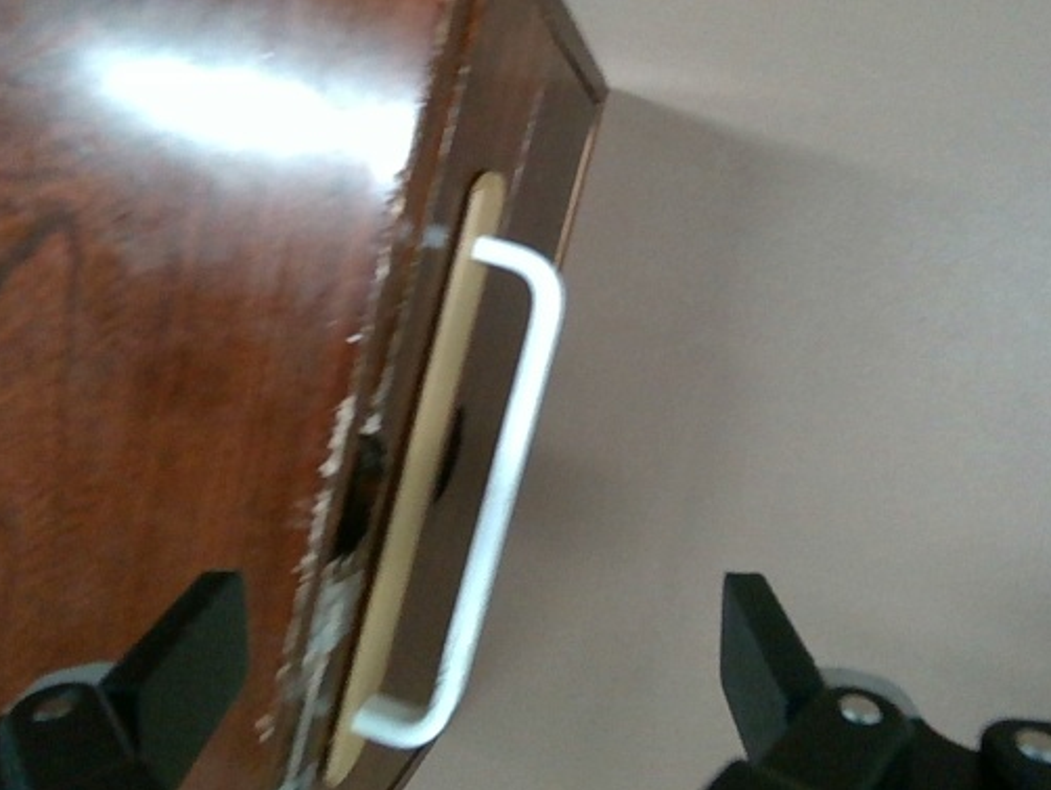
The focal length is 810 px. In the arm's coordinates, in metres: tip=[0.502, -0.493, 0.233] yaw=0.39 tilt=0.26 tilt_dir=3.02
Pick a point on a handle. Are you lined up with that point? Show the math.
Handle: pixel (386, 719)
Spot straight below the gripper: (628, 451)
Error right in the picture ≈ -0.059 m
Error up in the picture ≈ -0.065 m
Picture right, in the arm's axes = (cos(yaw), sin(yaw)) = (cos(0.39), sin(0.39)) = (0.925, 0.380)
Picture up, in the arm's axes = (-sin(yaw), cos(yaw)) = (-0.380, 0.925)
Move = error right × picture right + error up × picture up = -0.059 × (0.925, 0.380) + (-0.065) × (-0.380, 0.925) = (-0.030, -0.083) m
Goal = tip + move = (0.502, -0.493) + (-0.030, -0.083) = (0.472, -0.576) m
Distance to move = √((-0.030)² + (-0.083)²) = 0.088 m
Lined up (within 0.02 m)? 0.088 ≥ 0.02, so no
